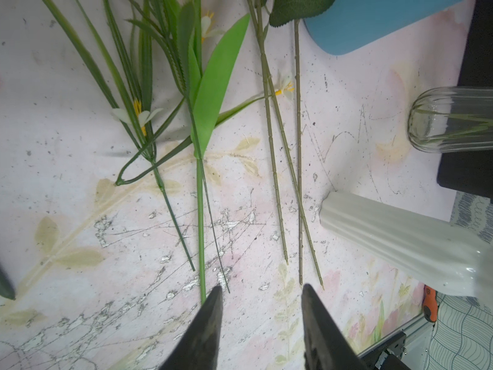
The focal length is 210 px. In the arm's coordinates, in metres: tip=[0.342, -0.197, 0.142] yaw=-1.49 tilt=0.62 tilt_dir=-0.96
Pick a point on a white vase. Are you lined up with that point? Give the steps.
White vase: pixel (403, 243)
Spot straight below the gripper: (197, 219)
Error right in the image ≈ 0.166 m
Error up in the image ≈ -0.023 m
Image right, in the arm's axes = (cos(yaw), sin(yaw)) = (cos(-1.49), sin(-1.49)) = (0.081, -0.997)
Image up, in the arm's axes = (-sin(yaw), cos(yaw)) = (0.997, 0.081)
Move = error right × image right + error up × image up = 0.166 × (0.081, -0.997) + (-0.023) × (0.997, 0.081) = (-0.009, -0.167) m
New position = tip + move = (0.342, -0.197) + (-0.009, -0.167) = (0.333, -0.364) m
Length of the move = √((-0.009)² + (-0.167)²) = 0.167 m
Lined up (within 0.02 m)? 0.167 ≥ 0.02, so no
